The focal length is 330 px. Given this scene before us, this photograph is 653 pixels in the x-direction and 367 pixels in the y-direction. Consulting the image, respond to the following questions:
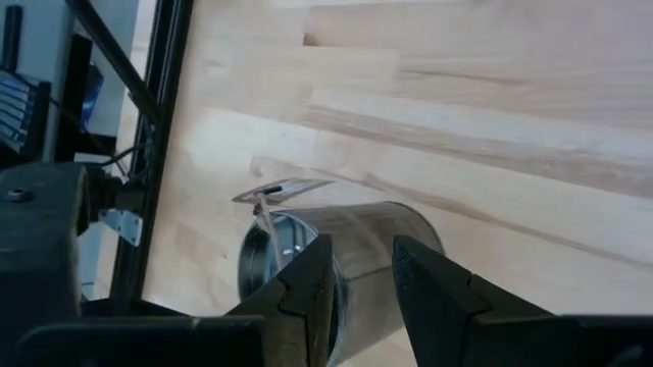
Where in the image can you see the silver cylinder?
[347, 250]

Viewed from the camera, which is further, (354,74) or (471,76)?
(354,74)

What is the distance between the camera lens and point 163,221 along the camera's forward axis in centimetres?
55.1

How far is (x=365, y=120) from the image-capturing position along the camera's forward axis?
344 mm

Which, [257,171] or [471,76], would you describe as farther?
[257,171]

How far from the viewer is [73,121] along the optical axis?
27.47 inches

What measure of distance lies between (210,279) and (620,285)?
45.5 cm

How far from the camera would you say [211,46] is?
0.50 metres

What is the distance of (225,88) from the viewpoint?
18.66 inches

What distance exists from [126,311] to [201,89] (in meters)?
0.44

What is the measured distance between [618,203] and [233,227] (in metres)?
0.41

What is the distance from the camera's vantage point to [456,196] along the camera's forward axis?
290mm

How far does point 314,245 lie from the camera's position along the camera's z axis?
0.10 m

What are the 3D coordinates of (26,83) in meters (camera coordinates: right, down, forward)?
(-0.638, -0.220, 0.688)

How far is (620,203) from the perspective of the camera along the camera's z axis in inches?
8.98

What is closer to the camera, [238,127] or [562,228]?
[562,228]

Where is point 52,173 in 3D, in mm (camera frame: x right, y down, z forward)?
(-83, -4, 98)

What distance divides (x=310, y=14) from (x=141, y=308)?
363mm
